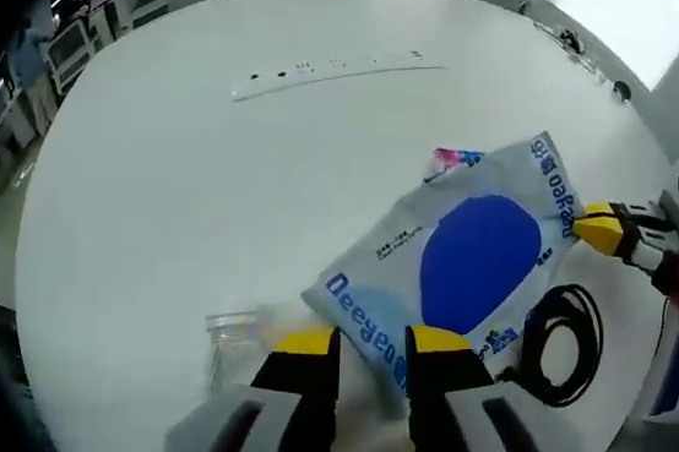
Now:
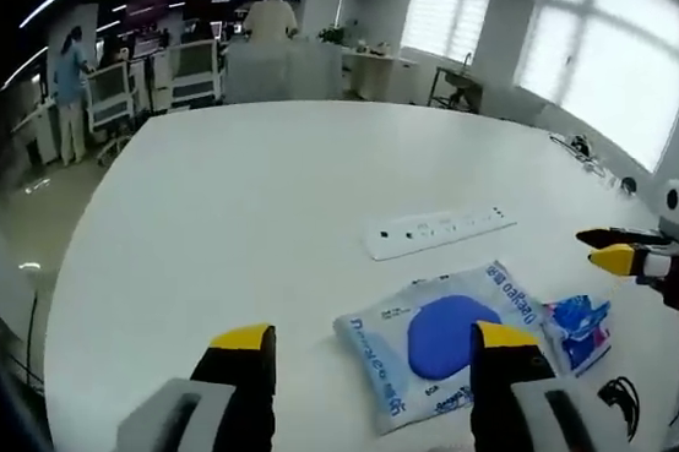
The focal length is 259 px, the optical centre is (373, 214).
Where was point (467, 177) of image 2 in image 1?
[392, 27]
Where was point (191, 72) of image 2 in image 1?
[148, 1]
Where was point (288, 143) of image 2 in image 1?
[202, 28]
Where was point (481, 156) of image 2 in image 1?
[423, 15]
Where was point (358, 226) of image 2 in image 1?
[232, 76]
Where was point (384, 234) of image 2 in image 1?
[255, 79]
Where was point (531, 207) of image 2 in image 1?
[474, 60]
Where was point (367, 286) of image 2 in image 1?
[216, 127]
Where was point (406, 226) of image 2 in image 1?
[284, 68]
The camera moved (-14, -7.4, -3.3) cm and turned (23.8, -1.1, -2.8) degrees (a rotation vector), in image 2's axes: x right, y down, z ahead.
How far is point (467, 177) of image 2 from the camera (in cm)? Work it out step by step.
Match in image 1: (392, 27)
Lens distortion: too large to triangulate
Estimated depth ≈ 50.8 cm
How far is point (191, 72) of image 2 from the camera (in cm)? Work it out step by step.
Match in image 1: (148, 1)
Lens distortion: too large to triangulate
Estimated depth ≈ 150.8 cm
